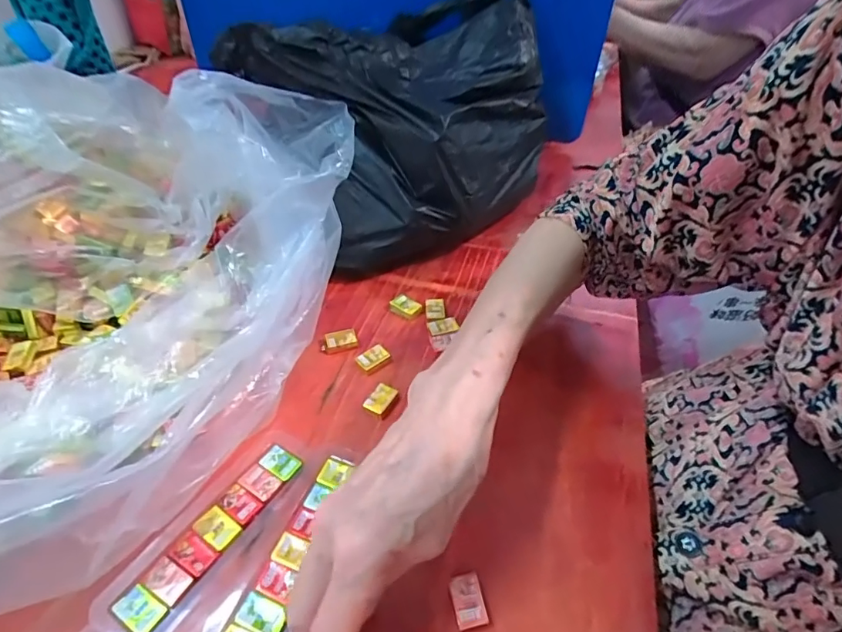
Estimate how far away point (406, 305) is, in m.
0.433
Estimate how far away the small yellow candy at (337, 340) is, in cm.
40.4
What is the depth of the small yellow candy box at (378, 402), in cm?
36.6
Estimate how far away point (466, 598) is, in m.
0.265
